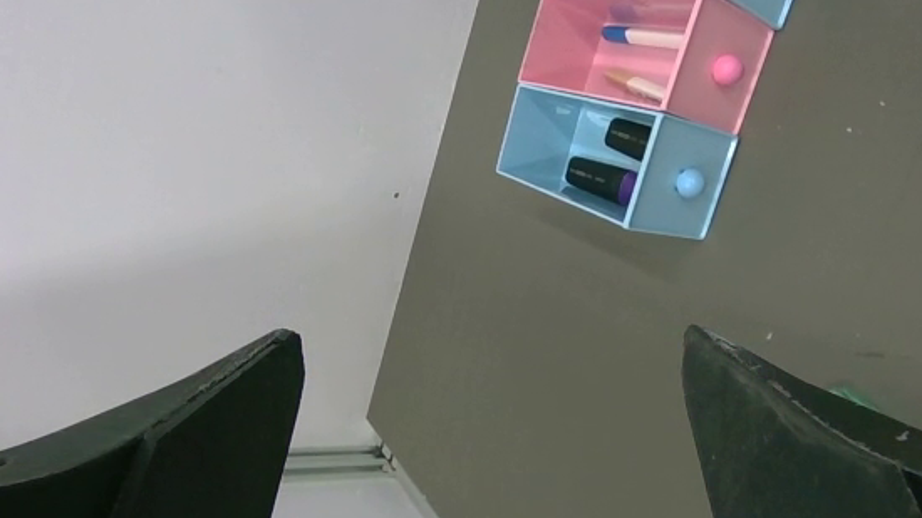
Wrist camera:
Input: quick check: the light blue box located at (552, 128) left or right of the tool tip
Output: right
Input: Relative to the gripper, how far over to the left or right is the pink box located at (698, 77)?
Output: 128mm right
Input: if the hand moves 200mm straight ahead, does it still fall short of the light blue box located at (552, 128)
Output: yep
Input: how far forward must the claw go to be level with the pink box located at (698, 77)
Output: 265mm
